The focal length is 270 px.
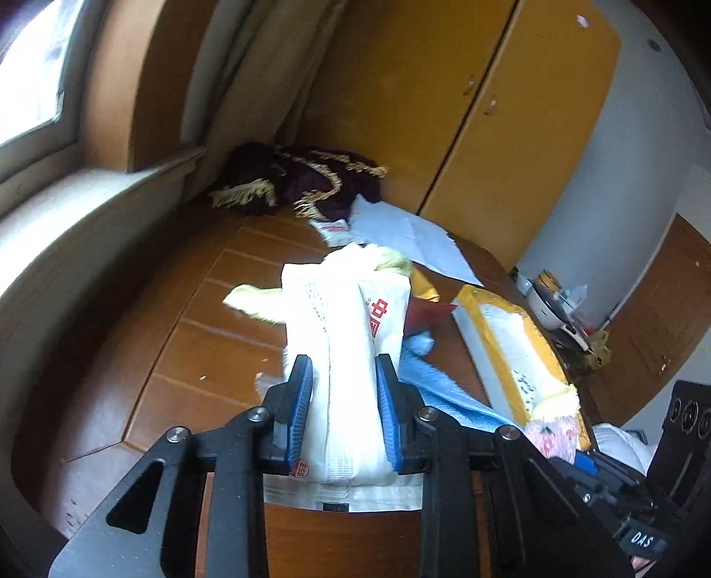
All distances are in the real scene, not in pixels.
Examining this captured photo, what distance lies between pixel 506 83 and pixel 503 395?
739 millimetres

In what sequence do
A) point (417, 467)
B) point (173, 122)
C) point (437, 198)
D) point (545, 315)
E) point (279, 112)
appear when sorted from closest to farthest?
point (417, 467)
point (173, 122)
point (279, 112)
point (437, 198)
point (545, 315)

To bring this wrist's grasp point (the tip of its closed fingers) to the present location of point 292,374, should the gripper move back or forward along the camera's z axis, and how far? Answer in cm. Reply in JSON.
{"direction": "back", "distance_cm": 2.9}

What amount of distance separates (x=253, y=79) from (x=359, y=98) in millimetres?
350

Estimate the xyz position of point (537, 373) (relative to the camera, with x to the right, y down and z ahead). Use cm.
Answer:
(33.2, 14.0, 36.5)

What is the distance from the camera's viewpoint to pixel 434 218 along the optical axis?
747mm

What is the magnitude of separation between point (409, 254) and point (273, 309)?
1.053 feet

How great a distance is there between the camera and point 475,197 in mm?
694

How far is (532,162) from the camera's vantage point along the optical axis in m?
0.604

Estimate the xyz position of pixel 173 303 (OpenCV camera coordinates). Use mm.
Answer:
(-164, 12, 232)

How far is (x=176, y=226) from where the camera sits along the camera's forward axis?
0.322 metres

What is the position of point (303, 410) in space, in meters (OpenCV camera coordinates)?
(-0.013, 0.041, 0.088)

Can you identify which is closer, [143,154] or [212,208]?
[143,154]

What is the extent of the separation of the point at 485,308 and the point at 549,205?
607 millimetres

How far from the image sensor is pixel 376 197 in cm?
66.2

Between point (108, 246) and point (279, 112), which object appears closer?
point (108, 246)

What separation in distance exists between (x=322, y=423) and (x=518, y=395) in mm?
251

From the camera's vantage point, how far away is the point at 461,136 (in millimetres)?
587

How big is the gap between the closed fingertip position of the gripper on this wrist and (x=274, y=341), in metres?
0.133

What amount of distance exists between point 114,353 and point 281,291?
0.561ft

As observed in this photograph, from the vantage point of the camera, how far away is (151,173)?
22.1cm

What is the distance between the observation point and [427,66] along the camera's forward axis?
48.7 centimetres

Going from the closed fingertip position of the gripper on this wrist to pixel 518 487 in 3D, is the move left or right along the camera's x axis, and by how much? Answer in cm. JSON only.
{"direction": "right", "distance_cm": 4.4}

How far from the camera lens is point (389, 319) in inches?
5.68

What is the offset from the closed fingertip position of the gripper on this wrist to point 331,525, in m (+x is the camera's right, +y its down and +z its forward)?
(-0.007, 0.128, 0.008)

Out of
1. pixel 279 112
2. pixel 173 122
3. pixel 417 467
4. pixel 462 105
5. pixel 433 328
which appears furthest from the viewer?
pixel 462 105

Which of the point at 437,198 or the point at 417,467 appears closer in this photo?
the point at 417,467
